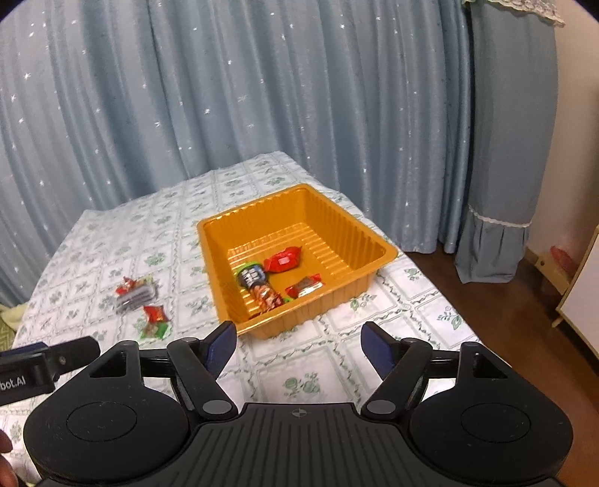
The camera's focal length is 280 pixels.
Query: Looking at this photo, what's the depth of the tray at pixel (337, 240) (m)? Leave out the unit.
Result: 0.433
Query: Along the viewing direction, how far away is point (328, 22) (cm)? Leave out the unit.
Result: 72.1
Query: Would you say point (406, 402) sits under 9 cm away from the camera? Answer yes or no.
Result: Yes.
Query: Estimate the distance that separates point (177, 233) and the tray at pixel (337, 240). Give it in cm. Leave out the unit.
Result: 36.5
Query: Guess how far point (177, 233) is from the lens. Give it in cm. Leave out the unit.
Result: 58.7
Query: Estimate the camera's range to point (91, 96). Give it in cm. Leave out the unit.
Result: 63.2
